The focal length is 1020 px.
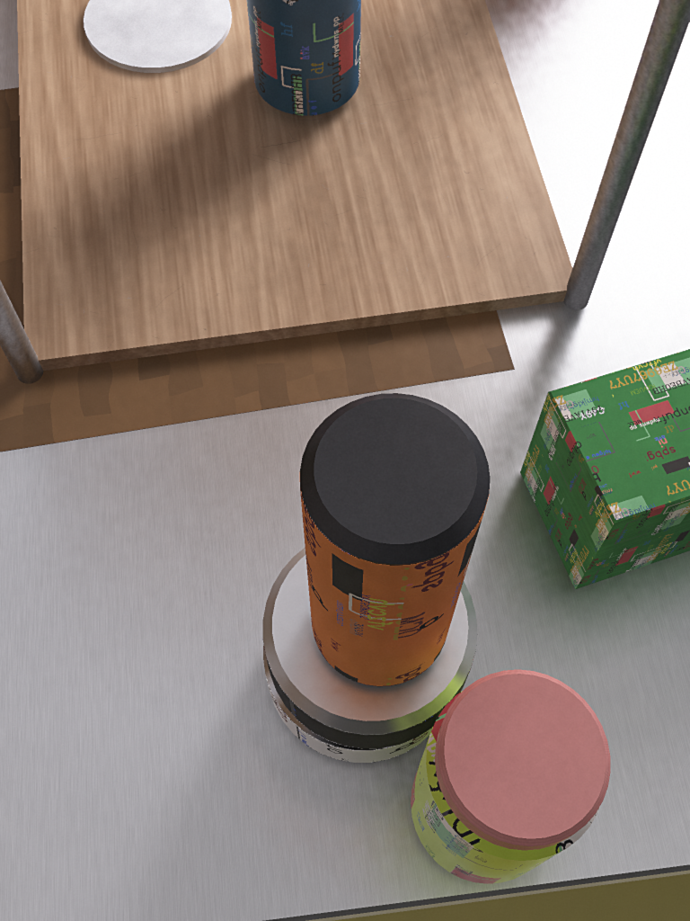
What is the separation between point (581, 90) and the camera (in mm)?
628

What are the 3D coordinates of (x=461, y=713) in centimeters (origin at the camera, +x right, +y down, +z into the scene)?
(3.9, 8.4, 33.9)

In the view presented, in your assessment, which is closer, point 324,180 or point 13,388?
point 13,388

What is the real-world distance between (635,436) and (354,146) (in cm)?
26.6

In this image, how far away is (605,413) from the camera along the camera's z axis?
0.432 metres

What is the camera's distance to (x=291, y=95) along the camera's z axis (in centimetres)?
58.3

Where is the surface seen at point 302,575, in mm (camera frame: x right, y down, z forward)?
(-17, 46, 408)

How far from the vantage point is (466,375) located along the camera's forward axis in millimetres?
533

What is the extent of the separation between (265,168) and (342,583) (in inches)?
13.99

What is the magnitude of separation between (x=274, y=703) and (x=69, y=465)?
163 millimetres

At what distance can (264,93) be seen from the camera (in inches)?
23.42

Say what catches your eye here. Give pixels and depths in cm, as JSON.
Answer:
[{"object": "jar", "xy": [509, 776], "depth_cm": 33.0}]

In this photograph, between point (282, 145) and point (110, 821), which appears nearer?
point (110, 821)

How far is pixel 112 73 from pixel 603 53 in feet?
1.004

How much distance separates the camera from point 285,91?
22.90 inches

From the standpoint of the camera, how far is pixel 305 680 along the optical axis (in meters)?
0.388

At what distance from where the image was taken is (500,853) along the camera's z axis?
33.7 cm
